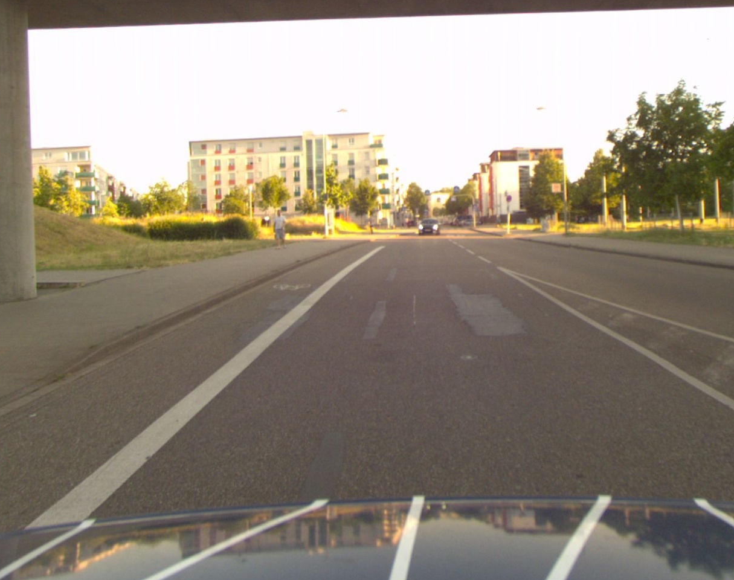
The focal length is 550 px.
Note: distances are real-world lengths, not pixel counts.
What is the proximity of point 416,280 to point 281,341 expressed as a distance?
6.49m

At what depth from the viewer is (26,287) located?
412 inches

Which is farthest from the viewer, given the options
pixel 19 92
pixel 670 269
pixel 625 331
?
pixel 670 269

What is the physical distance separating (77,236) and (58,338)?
21144mm

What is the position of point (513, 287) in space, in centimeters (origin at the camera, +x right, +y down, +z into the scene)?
(328, -7, 1185)

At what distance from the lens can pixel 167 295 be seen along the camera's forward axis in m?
11.4

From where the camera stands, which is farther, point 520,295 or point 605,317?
point 520,295

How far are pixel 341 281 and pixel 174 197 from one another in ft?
206

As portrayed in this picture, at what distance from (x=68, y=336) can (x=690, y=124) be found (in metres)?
25.7

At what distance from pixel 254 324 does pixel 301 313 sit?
102 centimetres

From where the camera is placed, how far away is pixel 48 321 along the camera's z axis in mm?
9060

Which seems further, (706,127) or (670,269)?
(706,127)

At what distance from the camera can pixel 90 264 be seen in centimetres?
1861

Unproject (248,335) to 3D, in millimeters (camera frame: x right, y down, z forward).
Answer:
(-1600, 599, 8055)

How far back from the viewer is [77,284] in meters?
13.6

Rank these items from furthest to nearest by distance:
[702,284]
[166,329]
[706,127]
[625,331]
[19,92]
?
[706,127], [702,284], [19,92], [166,329], [625,331]

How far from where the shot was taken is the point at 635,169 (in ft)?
89.9

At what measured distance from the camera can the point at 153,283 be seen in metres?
13.4

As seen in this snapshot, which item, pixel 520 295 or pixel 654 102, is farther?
pixel 654 102

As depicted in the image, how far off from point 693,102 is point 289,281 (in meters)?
21.4

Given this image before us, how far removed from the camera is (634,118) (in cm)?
2578

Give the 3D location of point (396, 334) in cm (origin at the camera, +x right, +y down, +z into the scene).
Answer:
(46, 59, 772)

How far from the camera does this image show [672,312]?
852cm
